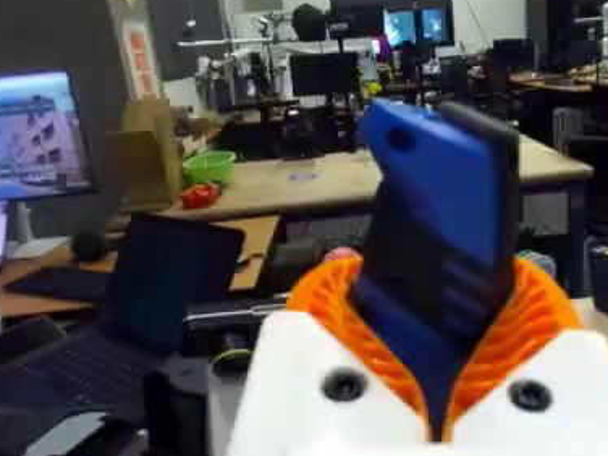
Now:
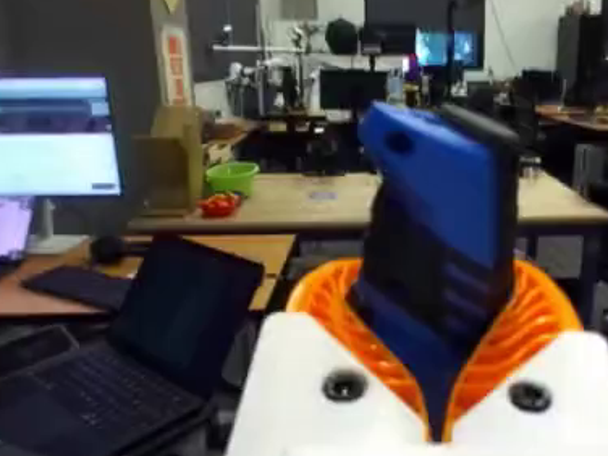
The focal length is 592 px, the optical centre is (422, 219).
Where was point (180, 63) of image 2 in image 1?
[145, 58]
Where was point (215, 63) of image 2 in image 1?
[183, 60]
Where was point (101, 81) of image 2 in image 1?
[62, 77]
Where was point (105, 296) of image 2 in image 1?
[91, 290]
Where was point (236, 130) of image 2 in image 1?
[211, 124]
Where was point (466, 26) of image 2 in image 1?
[433, 4]
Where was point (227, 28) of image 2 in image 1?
[190, 23]
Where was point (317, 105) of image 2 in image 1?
[290, 92]
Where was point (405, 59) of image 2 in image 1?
[374, 40]
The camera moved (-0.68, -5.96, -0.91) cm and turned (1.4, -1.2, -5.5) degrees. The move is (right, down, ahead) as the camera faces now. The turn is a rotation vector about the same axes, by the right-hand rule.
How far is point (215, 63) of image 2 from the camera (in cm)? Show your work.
Match in image 1: (183, 60)
Lens distortion: small
Without the rotation = (183, 60) rotated by (-1.4, 1.2, 5.5) degrees = (214, 55)
Disparity in y = 55 - 63 = -8 px, too small to triangulate
Depth: about 502.8 cm
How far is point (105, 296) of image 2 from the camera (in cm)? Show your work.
Match in image 1: (91, 290)
Lens distortion: small
Without the rotation = (91, 290) rotated by (-1.4, 1.2, 5.5) degrees = (100, 273)
Disparity in y = 273 - 296 = -23 px
Pixels from centre = 273 - 219 = 54 px
Depth = (focal length * move down - pixels from centre * move ahead) / disparity = (592 * (-5.96) - 54 * (-0.91)) / (-23) = (-3528.32 - (-49.14)) / (-23) = -3479.18 / (-23) = 151.3 cm
